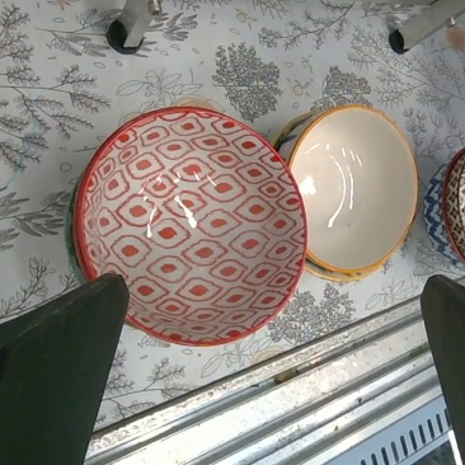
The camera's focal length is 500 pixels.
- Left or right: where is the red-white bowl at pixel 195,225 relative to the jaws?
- Left.
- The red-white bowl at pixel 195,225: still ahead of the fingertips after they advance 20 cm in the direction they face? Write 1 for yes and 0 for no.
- 0
